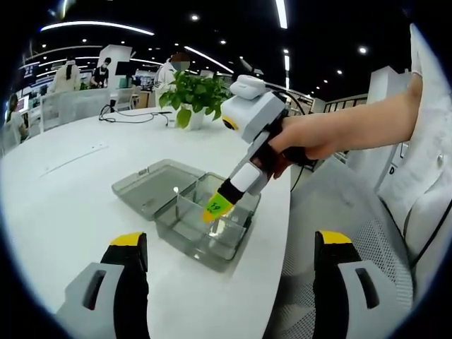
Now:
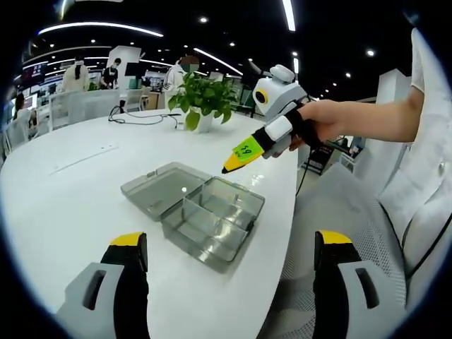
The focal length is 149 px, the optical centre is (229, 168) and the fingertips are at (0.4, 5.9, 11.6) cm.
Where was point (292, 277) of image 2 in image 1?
[292, 273]
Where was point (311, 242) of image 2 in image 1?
[310, 241]
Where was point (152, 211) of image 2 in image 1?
[145, 210]
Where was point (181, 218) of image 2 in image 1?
[176, 217]
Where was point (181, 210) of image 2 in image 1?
[175, 208]
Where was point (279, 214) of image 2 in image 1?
[275, 210]
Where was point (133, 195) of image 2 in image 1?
[125, 195]
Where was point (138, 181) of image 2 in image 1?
[130, 179]
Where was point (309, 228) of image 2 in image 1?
[306, 224]
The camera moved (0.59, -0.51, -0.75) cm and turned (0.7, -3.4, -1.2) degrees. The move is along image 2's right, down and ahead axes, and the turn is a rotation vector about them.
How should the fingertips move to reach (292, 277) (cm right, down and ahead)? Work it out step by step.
Same point in image 1: (292, 273)
Lens distortion: too large to triangulate
Depth ~ 18.1 cm
Right of the camera ~ 10.4 cm
Down from the camera ~ 18.2 cm
Offset = (right, down, depth) - fingertips = (10.4, 18.2, 18.1) - (0.4, 5.9, 11.6) = (10.0, 12.3, 6.5) cm
Between the fingers? no
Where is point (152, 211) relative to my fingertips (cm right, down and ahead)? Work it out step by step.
Same point in image 1: (145, 210)
Lens distortion: too large to triangulate
Depth ~ 20.4 cm
Right of the camera ~ -12.1 cm
Down from the camera ~ 6.8 cm
Offset = (right, down, depth) - fingertips = (-12.1, 6.8, 20.4) - (0.4, 5.9, 11.6) = (-12.5, 0.9, 8.8) cm
Between the fingers? no
